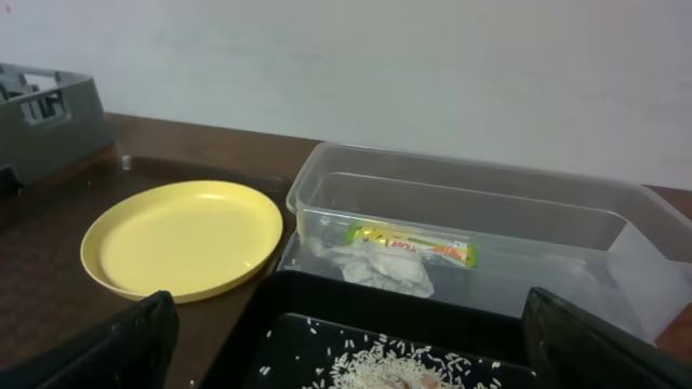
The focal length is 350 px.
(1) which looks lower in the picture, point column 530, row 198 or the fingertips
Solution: The fingertips.
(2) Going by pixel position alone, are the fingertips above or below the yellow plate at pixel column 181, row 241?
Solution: Below.
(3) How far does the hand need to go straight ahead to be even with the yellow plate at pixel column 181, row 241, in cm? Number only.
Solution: 23.4
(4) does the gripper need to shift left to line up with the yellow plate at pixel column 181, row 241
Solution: Yes.
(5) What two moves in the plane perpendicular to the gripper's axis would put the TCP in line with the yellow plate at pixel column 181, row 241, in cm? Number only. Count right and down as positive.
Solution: [-16.8, 12.4]
